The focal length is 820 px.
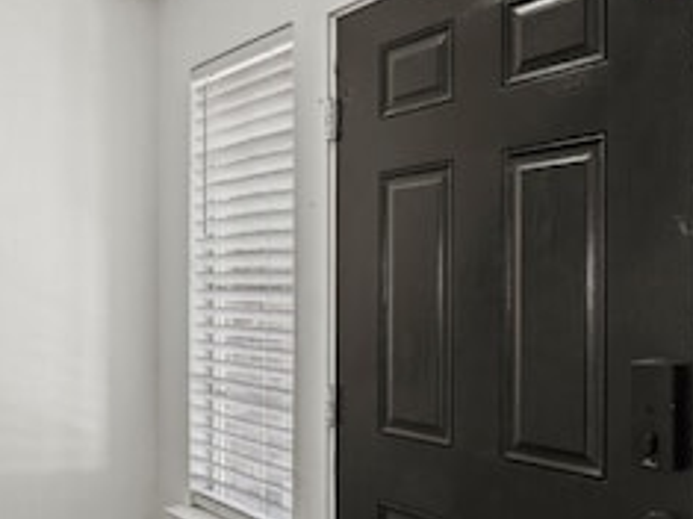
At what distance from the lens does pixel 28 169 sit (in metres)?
2.52

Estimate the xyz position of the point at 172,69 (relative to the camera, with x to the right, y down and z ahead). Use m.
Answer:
(-0.60, -0.63, 2.75)

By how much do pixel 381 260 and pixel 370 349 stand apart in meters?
0.21

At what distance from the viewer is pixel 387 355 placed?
1.91 m

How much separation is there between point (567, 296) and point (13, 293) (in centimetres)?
173

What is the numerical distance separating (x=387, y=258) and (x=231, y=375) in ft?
2.49

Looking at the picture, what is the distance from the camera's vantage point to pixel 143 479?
2.75 m

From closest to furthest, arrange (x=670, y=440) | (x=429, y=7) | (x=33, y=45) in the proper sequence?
(x=670, y=440) < (x=429, y=7) < (x=33, y=45)

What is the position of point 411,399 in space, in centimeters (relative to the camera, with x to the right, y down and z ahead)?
(14, 31, 184)

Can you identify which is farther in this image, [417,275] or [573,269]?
[417,275]

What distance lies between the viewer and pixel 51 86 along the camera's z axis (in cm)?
258

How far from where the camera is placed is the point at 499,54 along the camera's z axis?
1670 millimetres

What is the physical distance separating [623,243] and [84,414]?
1.85 m

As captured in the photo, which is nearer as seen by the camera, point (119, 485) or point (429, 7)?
point (429, 7)

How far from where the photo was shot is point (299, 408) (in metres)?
2.13

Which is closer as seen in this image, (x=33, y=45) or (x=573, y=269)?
(x=573, y=269)

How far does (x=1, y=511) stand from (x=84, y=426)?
1.20 feet

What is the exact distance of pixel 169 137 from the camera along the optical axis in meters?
2.75

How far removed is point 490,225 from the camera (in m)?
1.67

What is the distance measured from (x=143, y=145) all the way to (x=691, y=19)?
1.88 meters

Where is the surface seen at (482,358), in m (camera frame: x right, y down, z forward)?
(0.26, 0.20, 1.68)

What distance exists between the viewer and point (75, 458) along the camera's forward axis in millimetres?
2587

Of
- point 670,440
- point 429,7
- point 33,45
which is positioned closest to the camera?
point 670,440
